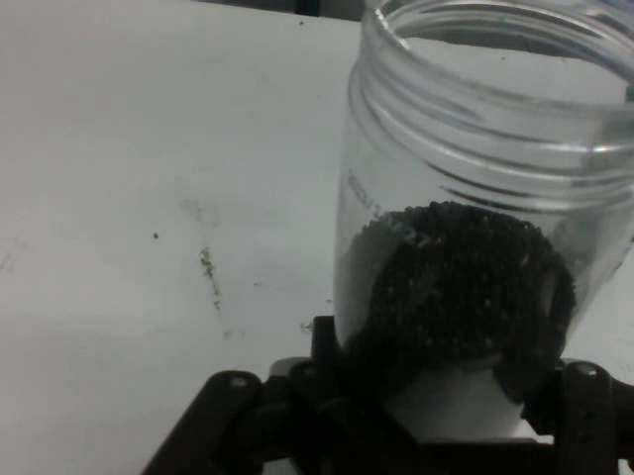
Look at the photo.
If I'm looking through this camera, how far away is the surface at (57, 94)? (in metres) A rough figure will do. 0.38 metres
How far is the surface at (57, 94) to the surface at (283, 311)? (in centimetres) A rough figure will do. 22 centimetres
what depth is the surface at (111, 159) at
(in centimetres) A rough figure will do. 34 centimetres
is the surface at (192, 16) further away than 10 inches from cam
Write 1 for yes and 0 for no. 1
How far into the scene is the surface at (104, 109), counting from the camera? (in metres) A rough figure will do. 0.37 metres
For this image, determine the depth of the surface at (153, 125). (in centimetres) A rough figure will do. 37 centimetres
